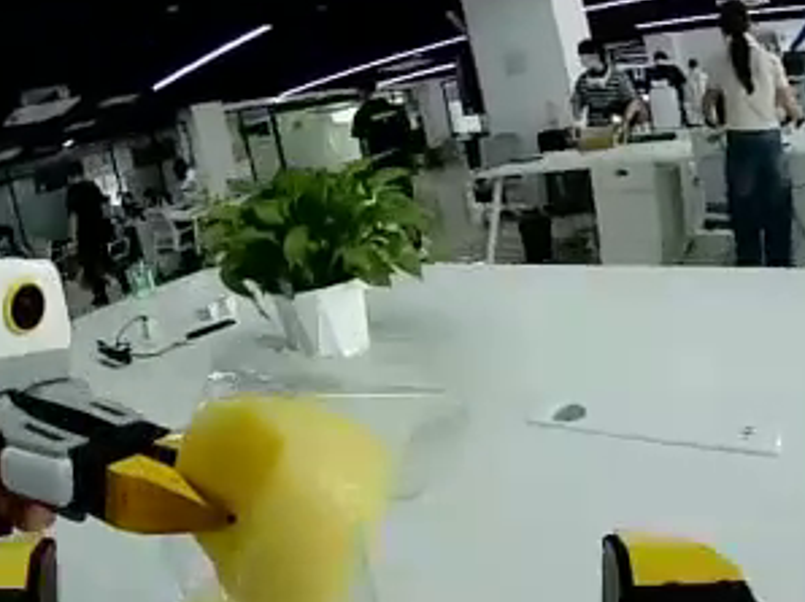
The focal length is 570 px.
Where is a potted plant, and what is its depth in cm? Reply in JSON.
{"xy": [317, 236], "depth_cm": 86.9}
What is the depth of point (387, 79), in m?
5.77
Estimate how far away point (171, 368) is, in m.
1.09
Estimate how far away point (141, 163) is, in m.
5.82
